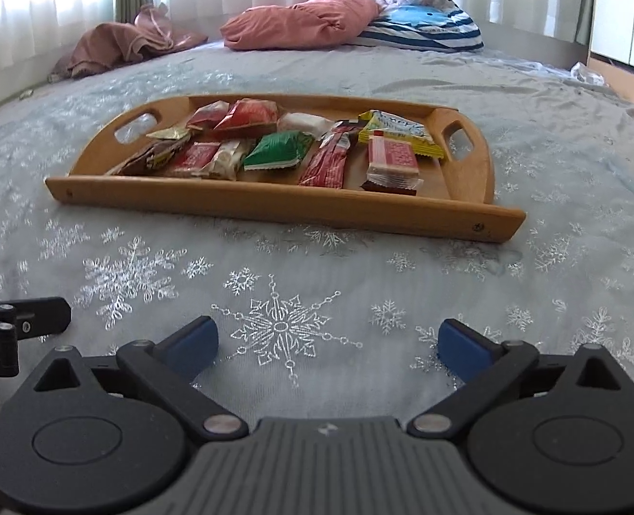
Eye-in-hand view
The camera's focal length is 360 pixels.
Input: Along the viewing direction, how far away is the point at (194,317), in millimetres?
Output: Approximately 172 millimetres.
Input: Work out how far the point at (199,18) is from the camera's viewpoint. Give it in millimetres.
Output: Approximately 1497 millimetres.
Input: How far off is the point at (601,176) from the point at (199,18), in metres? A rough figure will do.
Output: Approximately 1.90 metres.
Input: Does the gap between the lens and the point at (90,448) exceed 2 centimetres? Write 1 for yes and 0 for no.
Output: 1
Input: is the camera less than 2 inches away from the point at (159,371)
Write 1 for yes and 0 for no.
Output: 0
